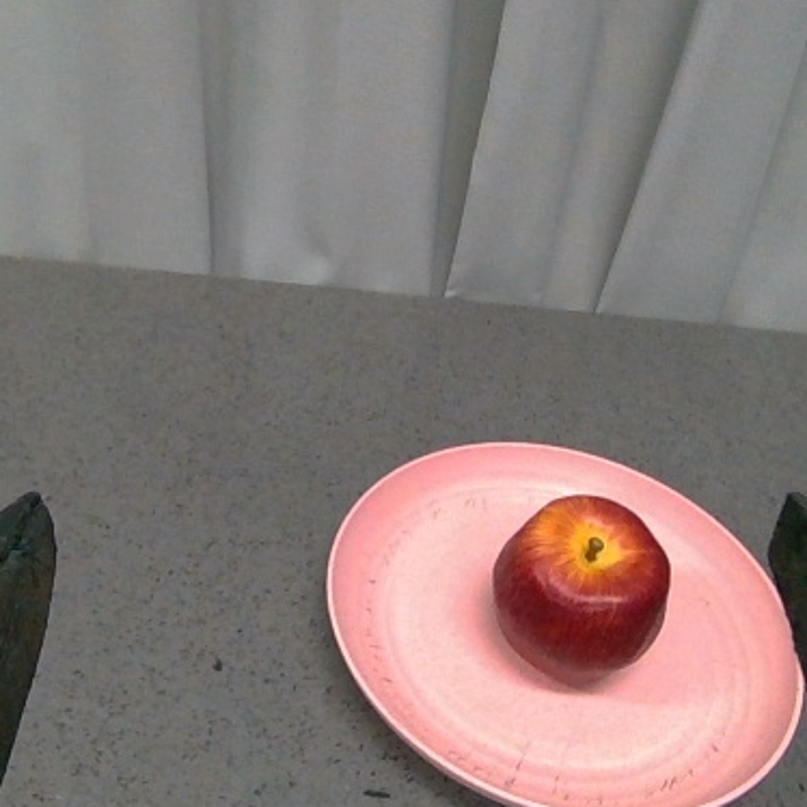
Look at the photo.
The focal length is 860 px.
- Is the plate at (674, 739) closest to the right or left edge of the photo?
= right
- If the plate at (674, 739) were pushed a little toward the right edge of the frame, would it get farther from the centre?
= yes
